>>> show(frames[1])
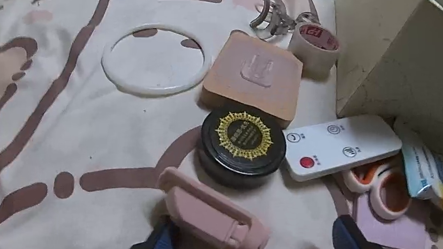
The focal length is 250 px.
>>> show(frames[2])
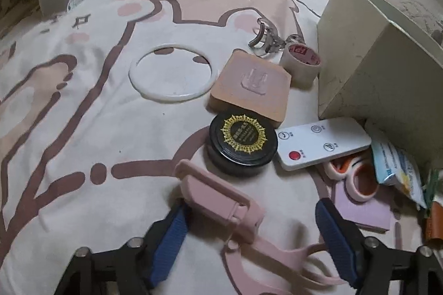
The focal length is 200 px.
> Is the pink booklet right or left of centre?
Right
